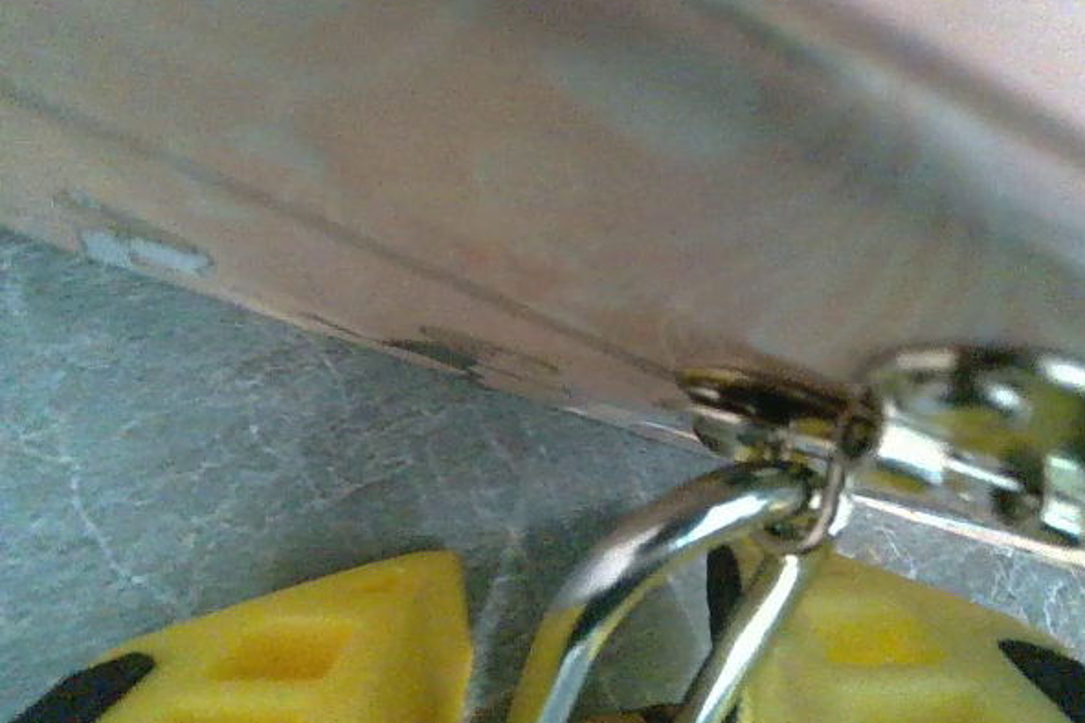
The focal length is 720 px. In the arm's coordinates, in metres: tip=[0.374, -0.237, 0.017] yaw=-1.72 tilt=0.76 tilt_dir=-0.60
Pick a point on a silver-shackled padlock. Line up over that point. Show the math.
Silver-shackled padlock: pixel (634, 560)
Spot straight below the gripper: (572, 558)
Gap right in the picture ≈ -0.007 m, ignoring height (the point only appears right of the landing spot because of the viewpoint)
Gap up in the picture ≈ 0.005 m
Picture right, in the arm's axes = (cos(yaw), sin(yaw)) = (cos(-1.72), sin(-1.72)) = (-0.149, -0.989)
Picture up, in the arm's axes = (-sin(yaw), cos(yaw)) = (0.989, -0.149)
Move = gap right × picture right + gap up × picture up = -0.007 × (-0.149, -0.989) + 0.005 × (0.989, -0.149) = (0.006, 0.006) m
Goal = tip + move = (0.374, -0.237) + (0.006, 0.006) = (0.380, -0.231) m
Distance to move = √(0.006² + 0.006²) = 0.008 m
Lined up before the move (within 0.02 m)? 0.008 < 0.02, so yes
